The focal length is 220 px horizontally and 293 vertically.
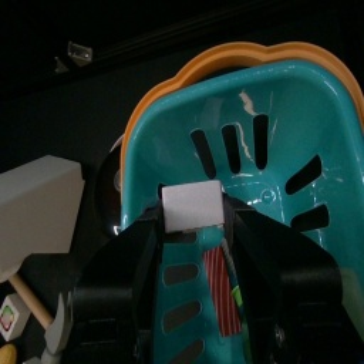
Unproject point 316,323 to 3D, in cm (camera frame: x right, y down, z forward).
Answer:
(4.1, 3.3, 6.8)

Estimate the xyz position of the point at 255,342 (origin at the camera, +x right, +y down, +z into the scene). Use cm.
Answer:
(3.3, 5.5, 10.0)

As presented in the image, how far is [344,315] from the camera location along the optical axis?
7.0 cm

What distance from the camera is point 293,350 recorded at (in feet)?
0.221

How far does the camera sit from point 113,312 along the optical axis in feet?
0.230

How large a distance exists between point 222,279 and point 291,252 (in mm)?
194

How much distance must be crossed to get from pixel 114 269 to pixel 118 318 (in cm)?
1.2

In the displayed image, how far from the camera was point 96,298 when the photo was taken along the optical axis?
0.070 meters

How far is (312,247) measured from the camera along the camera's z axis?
8.1cm

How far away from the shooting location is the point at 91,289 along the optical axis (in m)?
0.071

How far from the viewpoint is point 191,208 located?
135 millimetres

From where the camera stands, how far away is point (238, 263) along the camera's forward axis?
4.65 inches

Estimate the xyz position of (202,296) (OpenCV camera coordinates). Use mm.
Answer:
(23, 105, 269)

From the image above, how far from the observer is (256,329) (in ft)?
0.329
